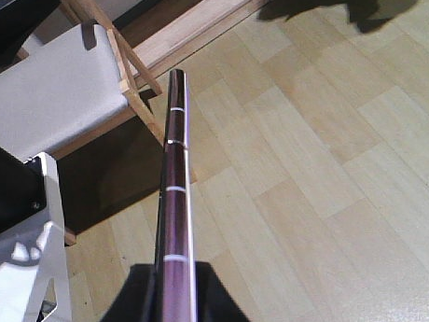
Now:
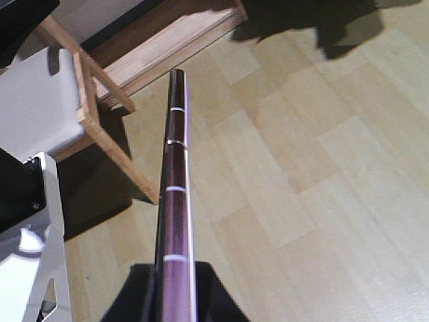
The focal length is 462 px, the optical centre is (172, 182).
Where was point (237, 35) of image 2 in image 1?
[264, 14]
